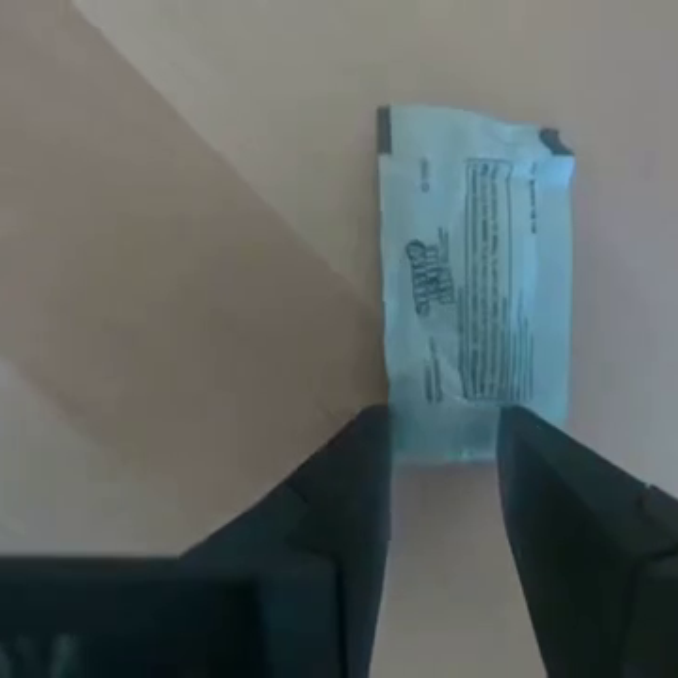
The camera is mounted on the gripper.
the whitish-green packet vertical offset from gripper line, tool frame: 0.028 m up
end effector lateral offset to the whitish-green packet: 0.004 m to the right
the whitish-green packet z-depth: 0.103 m
